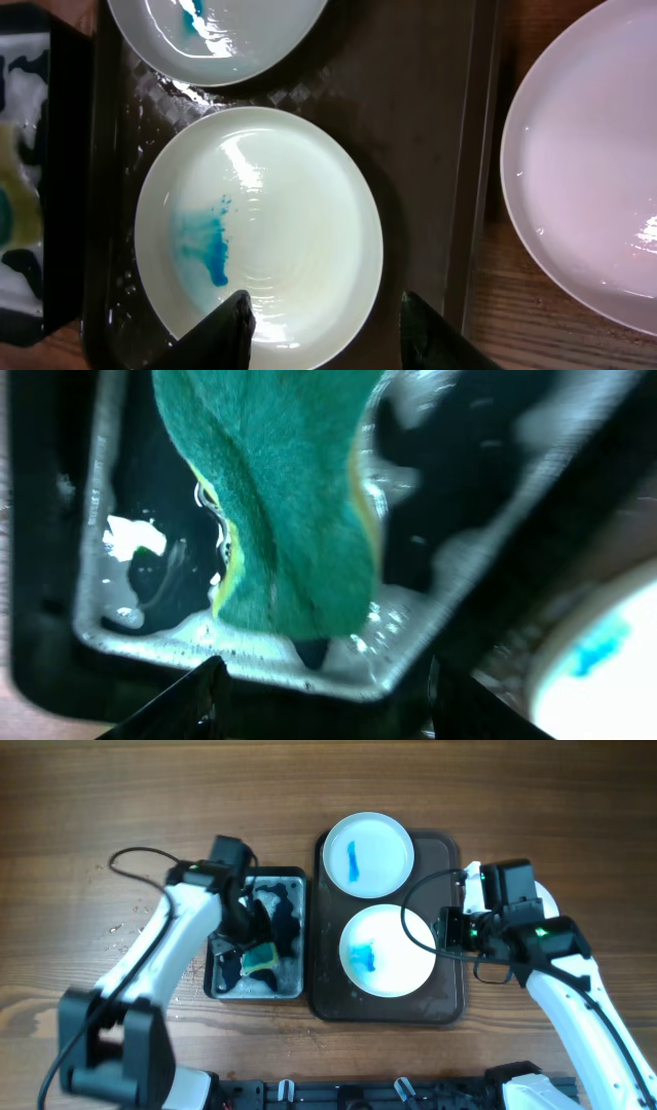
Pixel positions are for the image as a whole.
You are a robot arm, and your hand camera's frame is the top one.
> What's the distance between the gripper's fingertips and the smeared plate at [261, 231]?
The smeared plate at [261, 231] is 6.1 inches away.
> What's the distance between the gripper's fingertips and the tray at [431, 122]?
The tray at [431, 122] is 6.1 inches away.
